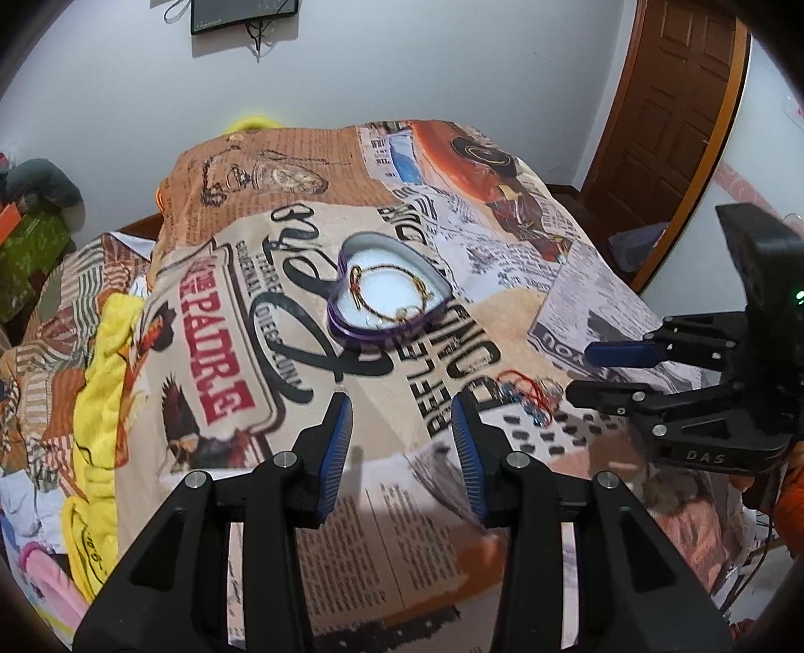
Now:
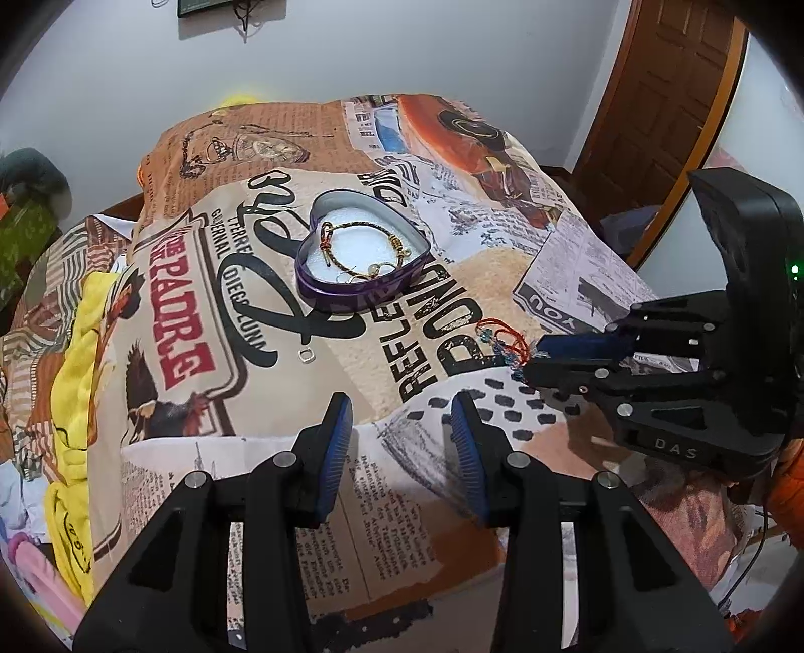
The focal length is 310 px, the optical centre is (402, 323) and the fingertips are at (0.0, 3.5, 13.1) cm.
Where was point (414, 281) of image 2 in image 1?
[436, 320]
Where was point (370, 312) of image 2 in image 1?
[397, 351]
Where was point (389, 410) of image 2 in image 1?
[418, 444]
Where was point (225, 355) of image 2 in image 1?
[264, 392]
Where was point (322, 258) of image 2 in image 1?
[352, 301]
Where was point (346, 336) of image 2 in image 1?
[376, 374]
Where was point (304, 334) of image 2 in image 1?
[337, 372]
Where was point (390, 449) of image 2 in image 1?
[420, 479]
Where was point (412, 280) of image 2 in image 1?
[434, 319]
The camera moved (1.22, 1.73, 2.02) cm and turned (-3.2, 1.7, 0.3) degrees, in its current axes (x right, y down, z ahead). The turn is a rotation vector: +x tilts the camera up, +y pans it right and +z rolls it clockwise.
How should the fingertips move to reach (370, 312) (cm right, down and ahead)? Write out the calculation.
Match in image 1: (397, 351)
Lens distortion: small
Corrected for the turn = (397, 351) rotated by (3.2, -1.7, -0.3) degrees = (388, 334)
Parallax in y = 334 - 312 = 22 px
Pixels from centre = 334 - 323 = 11 px
Depth = (focal length * move down - pixels from centre * move ahead) / parallax = (310 * 1.73 - 11 * 2.02) / 22 = (536.3 - 22.22) / 22 = 514.08 / 22 = 23.4 cm
Right of the camera = (x - centre x) * depth / focal length = (370 - 402) * 23.4 / 310 = -2.4 cm
Down from the camera = (y - centre y) * depth / focal length = (312 - 323) * 23.4 / 310 = -0.8 cm
Offset = (right, down, depth) - fingertips = (-2.4, -0.8, 23.4) - (0.0, 3.5, 13.1) = (-2.4, -4.3, 10.3) cm
Is that point where the fingertips would close? no
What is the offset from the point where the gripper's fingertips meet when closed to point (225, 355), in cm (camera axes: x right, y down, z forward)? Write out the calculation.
Match in image 1: (264, 392)
Lens distortion: too large to triangulate
Estimated depth ≈ 17.7 cm
Right of the camera ≈ -11.5 cm
Down from the camera ≈ 2.1 cm
Offset = (right, down, depth) - fingertips = (-11.5, 2.1, 17.7) - (0.0, 3.5, 13.1) = (-11.5, -1.4, 4.6) cm
Is that point where the fingertips would close? no
